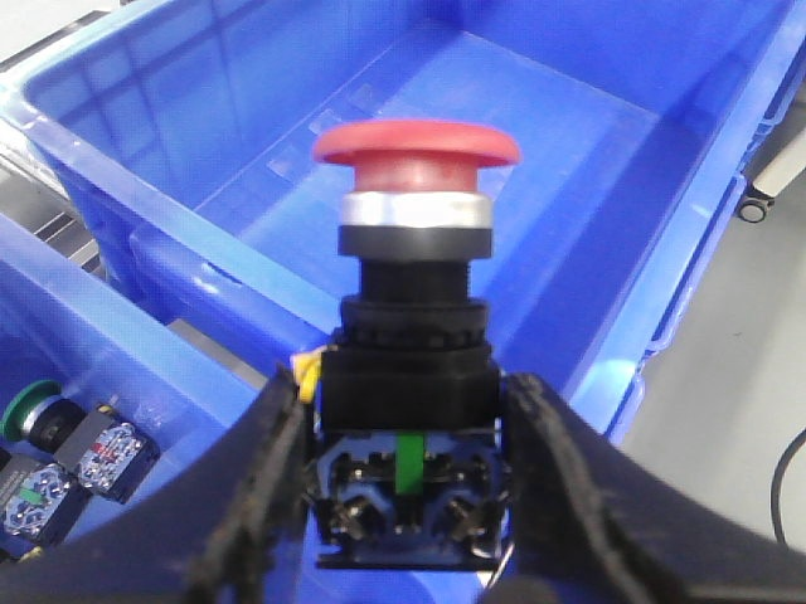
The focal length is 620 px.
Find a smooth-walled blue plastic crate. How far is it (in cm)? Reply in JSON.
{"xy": [178, 113], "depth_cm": 39.4}
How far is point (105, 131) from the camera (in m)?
0.353
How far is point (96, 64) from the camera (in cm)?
32.7
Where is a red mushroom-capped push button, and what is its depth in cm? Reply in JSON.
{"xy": [398, 156], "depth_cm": 10.6}
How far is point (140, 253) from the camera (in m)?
0.292
